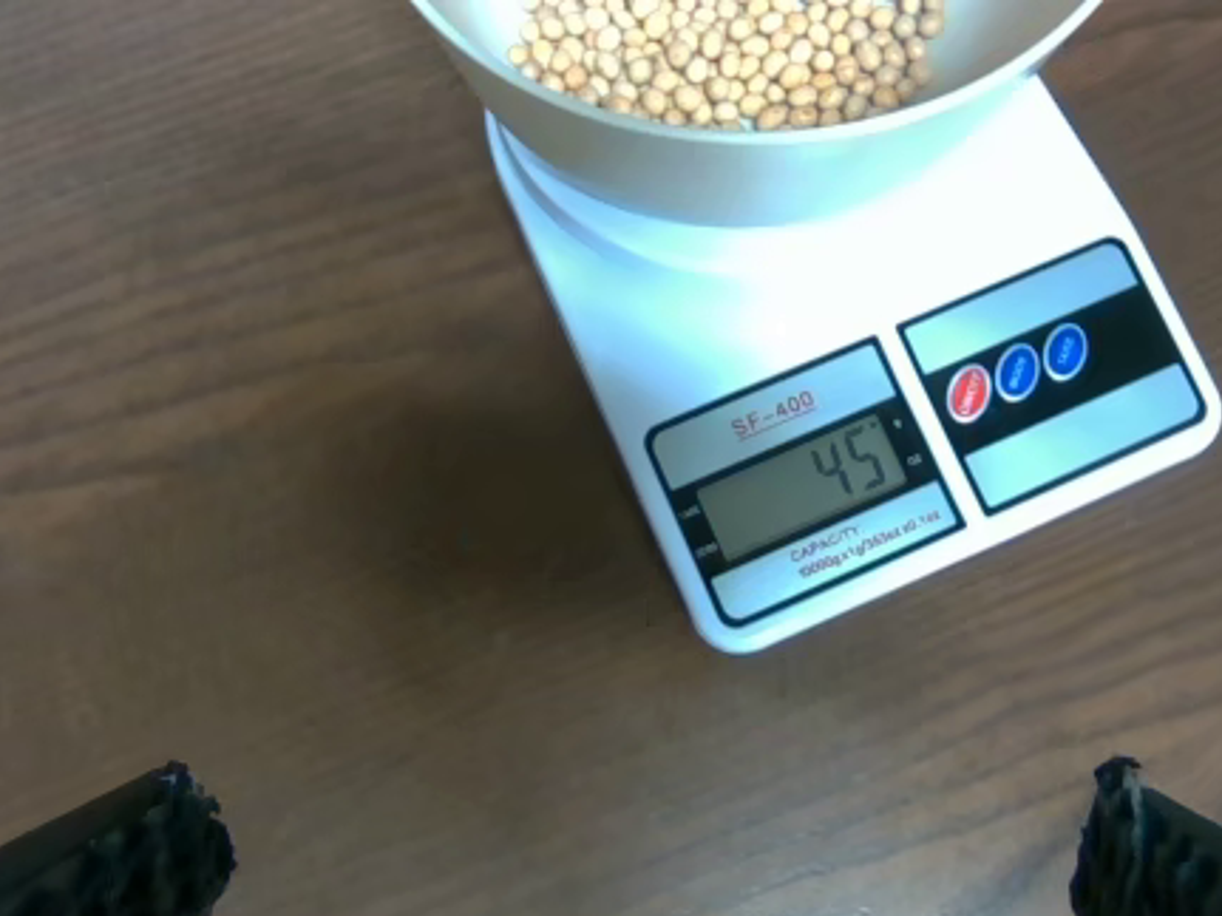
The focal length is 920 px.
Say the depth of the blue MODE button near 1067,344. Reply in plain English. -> Approximately 24.2cm.
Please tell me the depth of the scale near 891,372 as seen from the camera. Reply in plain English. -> Looks like 24.0cm.
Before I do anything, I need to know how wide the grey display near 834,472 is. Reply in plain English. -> It measures about 1.9cm.
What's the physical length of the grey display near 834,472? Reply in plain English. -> Maybe 5.1cm.
